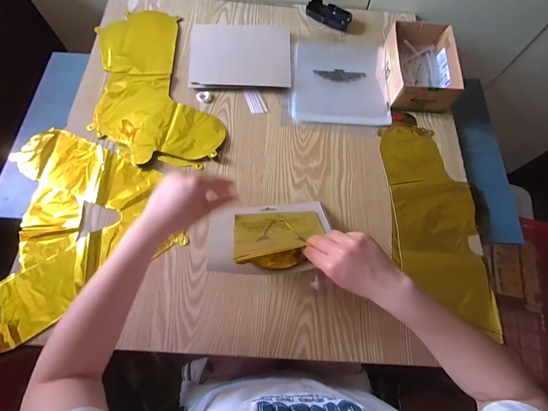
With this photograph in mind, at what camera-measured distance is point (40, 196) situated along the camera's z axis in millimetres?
536

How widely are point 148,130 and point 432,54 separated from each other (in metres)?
0.65

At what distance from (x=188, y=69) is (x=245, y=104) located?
0.505 feet

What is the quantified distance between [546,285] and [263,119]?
1.02m

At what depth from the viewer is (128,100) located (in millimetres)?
619

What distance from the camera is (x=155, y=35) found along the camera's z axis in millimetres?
687

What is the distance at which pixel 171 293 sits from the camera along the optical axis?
0.49 metres

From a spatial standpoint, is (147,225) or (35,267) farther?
(35,267)

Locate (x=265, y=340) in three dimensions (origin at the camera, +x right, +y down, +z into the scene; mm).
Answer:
(-14, 214, 468)

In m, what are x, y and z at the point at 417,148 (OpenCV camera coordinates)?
(0.294, -0.116, 0.603)

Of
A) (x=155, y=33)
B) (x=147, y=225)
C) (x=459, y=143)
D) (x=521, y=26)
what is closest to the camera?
(x=147, y=225)

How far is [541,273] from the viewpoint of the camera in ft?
3.07

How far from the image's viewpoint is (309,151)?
0.60 m

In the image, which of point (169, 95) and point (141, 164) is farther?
point (169, 95)

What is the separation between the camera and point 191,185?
0.34 metres

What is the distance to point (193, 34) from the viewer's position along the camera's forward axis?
0.69 m

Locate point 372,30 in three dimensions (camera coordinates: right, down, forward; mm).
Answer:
(246, -437, 736)

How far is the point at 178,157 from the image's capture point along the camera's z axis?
57.9 cm

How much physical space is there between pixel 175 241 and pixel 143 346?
0.17 meters

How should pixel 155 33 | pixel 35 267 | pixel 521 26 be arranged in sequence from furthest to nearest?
pixel 521 26 → pixel 155 33 → pixel 35 267

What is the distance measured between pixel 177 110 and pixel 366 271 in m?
0.49

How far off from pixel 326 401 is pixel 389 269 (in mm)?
168
